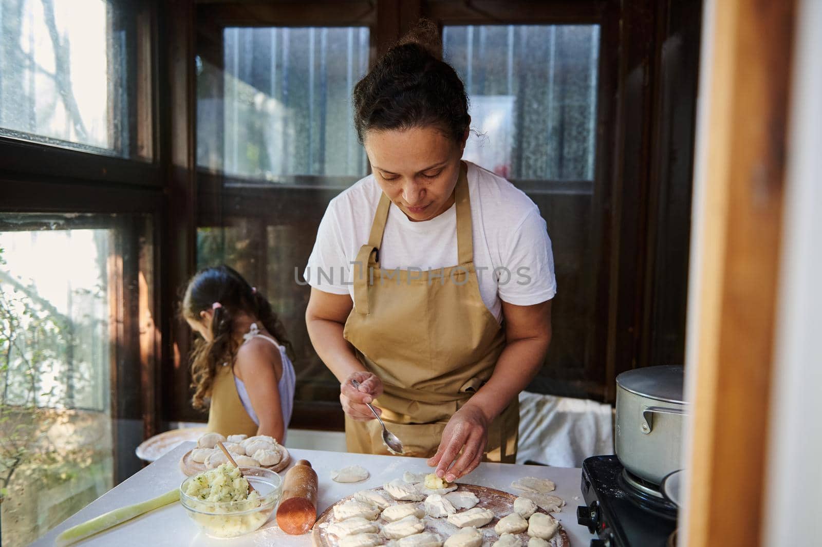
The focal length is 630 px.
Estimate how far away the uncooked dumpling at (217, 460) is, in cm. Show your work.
Edges: (203, 463), (225, 455)
Real size ≈ 5.3 cm
Size in pixels = √((225 − 203)² + (463 − 455)²) = 23 px
Distance from the camera = focal length × real size ÷ size in pixels = 630 × 5.3 ÷ 23 = 145.2 cm
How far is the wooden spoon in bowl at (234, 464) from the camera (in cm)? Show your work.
Edges: (218, 441), (251, 491)
Real size ≈ 12.7 cm
Size in pixels = √((251 − 218)² + (491 − 441)²) = 60 px
Distance from the camera = focal length × real size ÷ size in pixels = 630 × 12.7 ÷ 60 = 133.3 cm
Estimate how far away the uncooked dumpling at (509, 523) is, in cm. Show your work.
Edges: (494, 526), (528, 524)
Real size ≈ 6.5 cm
Size in pixels = √((528 − 494)² + (526 − 524)²) = 34 px
Distance from the camera = focal length × real size ÷ size in pixels = 630 × 6.5 ÷ 34 = 120.4 cm
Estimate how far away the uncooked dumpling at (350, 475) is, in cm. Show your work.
Edges: (331, 477), (369, 472)
Real size ≈ 9.1 cm
Size in pixels = √((369 − 331)² + (477 − 472)²) = 38 px
Distance from the camera = focal length × real size ÷ size in pixels = 630 × 9.1 ÷ 38 = 150.9 cm
